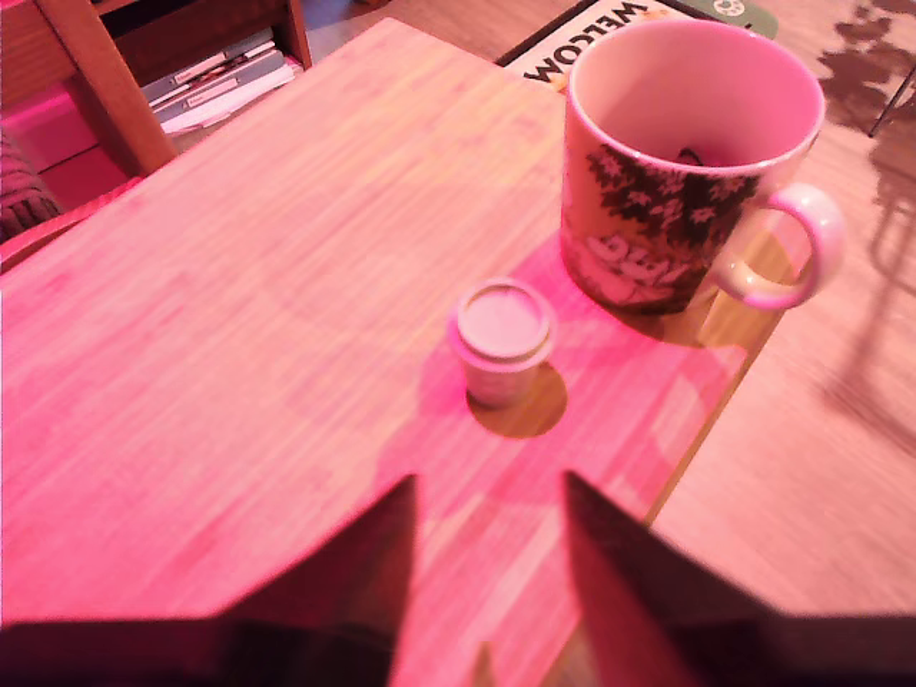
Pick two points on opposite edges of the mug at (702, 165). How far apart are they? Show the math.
Real size ≈ 7.4 cm
Endpoints: (565, 170), (799, 162)
Apparent size = sqrt((799 - 565)^2 + (170 - 162)^2) = 234 px
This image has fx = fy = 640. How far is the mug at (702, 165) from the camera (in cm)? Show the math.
Distance = focal length * real size / apparent size = 640 * 7.4 / 234 = 20.2 cm
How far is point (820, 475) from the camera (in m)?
0.991
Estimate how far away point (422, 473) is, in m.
0.227
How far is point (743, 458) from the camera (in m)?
1.007
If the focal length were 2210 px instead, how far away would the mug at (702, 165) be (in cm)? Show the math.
Distance = focal length * real size / apparent size = 2210 * 7.4 / 234 = 69.9 cm
